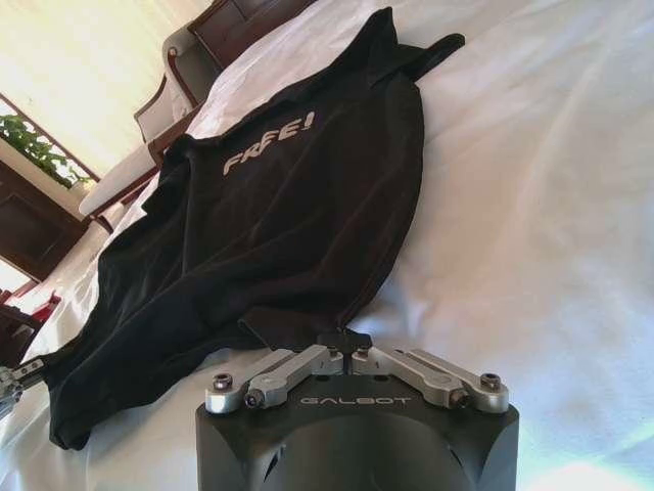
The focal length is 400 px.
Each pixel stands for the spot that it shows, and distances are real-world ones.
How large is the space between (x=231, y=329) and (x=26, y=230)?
5.057 m

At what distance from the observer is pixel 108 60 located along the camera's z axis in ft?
11.686

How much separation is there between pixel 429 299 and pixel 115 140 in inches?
179.31

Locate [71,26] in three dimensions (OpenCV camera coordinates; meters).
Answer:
(-2.142, -1.891, 3.391)

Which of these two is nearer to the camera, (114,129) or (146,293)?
(146,293)

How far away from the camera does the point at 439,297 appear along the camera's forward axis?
228mm

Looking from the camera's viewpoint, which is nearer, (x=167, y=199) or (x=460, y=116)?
(x=460, y=116)

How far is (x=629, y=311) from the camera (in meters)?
0.165

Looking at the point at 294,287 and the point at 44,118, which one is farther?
the point at 44,118

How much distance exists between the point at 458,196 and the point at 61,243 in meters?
5.252

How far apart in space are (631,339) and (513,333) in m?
0.045

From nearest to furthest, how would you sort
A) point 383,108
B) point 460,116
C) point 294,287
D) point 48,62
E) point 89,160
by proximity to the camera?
point 294,287, point 460,116, point 383,108, point 48,62, point 89,160

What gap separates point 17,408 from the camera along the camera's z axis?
1.635 feet

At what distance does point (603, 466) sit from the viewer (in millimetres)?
144

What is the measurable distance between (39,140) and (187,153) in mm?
4610

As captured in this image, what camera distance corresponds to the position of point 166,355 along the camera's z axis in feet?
1.099

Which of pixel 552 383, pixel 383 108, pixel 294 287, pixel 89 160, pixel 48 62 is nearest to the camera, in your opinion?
pixel 552 383

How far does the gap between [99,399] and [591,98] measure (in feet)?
1.398

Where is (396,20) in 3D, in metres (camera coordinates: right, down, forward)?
(0.125, -0.379, 0.666)

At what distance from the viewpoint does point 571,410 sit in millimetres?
158

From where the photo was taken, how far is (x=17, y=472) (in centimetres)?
37.9

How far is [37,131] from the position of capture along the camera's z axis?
402.4 cm

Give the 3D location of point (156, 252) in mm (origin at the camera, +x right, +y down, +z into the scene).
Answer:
(-222, 6, 537)
